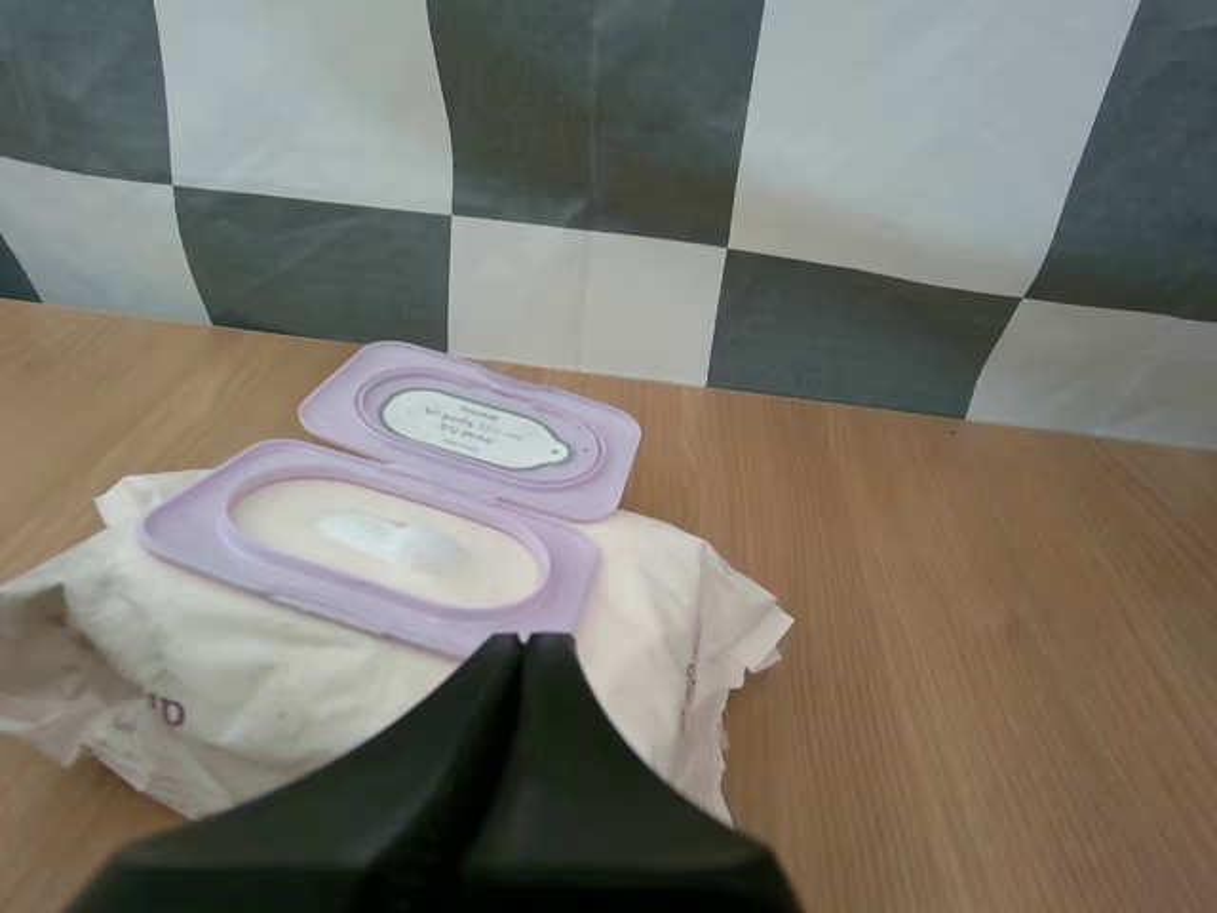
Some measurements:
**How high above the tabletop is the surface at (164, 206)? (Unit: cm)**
6.8

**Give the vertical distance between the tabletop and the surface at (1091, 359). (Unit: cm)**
5.0

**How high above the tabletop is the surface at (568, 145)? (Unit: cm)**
12.5

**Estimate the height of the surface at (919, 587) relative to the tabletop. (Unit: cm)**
0.0

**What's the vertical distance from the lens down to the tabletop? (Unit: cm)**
21.4

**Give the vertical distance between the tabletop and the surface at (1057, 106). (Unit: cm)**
17.0

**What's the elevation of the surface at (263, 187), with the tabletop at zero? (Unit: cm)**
8.4

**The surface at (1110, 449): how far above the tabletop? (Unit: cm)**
0.0

